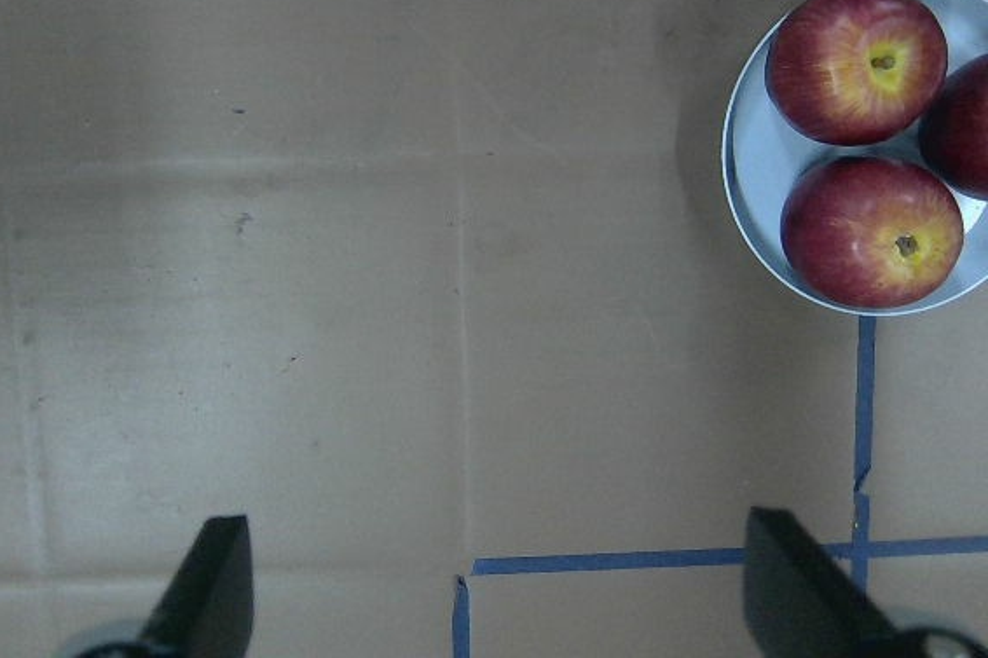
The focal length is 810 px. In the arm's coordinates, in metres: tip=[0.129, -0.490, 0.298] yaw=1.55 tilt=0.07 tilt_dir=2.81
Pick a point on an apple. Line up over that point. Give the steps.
Apple: at (857, 60)
Going straight down, the gripper lands at: (448, 325)
Gap right in the picture ≈ 0.186 m
Gap up in the picture ≈ 0.128 m
Picture right, in the arm's axes = (cos(yaw), sin(yaw)) = (cos(1.55), sin(1.55)) = (0.021, 1.000)
Picture up, in the arm's axes = (-sin(yaw), cos(yaw)) = (-1.000, 0.021)
Move = gap right × picture right + gap up × picture up = 0.186 × (0.021, 1.000) + 0.128 × (-1.000, 0.021) = (-0.124, 0.189) m
Target = tip + move = (0.129, -0.490) + (-0.124, 0.189) = (0.005, -0.301) m
Distance to move = √((-0.124)² + 0.189²) = 0.226 m
Lined up already (within 0.02 m)? 0.226 ≥ 0.02, so no
